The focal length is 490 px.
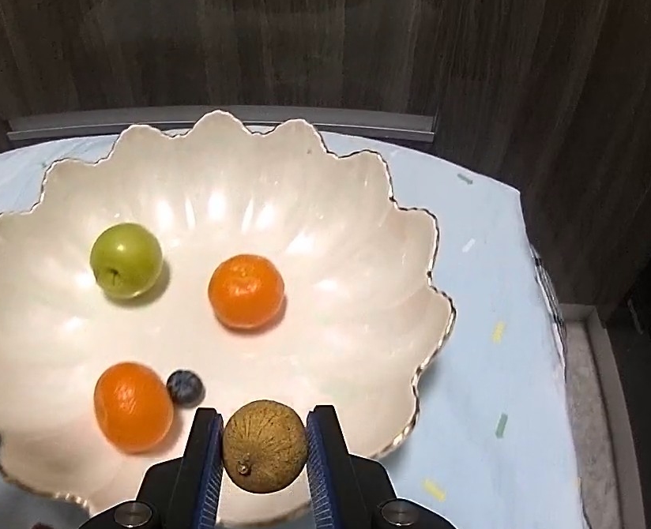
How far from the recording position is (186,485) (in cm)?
7.9

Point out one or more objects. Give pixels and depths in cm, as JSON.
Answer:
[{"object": "brown round fruit", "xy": [264, 446], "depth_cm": 10.4}, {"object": "blueberry", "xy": [185, 386], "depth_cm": 25.7}, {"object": "green fruit", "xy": [127, 260], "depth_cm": 28.3}]

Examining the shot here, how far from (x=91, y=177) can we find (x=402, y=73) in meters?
0.37

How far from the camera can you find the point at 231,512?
0.18 metres

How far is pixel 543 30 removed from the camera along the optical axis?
0.46 m

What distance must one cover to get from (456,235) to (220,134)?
19.0cm

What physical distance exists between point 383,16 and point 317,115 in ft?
0.49

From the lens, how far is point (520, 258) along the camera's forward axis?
13.46 inches

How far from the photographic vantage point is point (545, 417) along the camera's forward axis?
264 mm

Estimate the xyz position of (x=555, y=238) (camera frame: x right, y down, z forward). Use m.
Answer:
(0.362, -0.045, 0.708)

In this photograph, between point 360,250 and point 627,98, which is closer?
point 360,250

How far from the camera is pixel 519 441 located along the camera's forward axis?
0.26 m

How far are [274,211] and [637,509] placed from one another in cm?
73.1

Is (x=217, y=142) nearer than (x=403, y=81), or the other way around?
(x=217, y=142)

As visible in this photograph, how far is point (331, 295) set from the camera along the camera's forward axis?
316mm

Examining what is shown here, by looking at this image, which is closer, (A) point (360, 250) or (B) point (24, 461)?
(B) point (24, 461)

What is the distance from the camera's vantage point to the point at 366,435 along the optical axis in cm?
21.5

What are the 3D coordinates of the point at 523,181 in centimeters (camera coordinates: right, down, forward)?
(27.6, -11.6, 63.3)
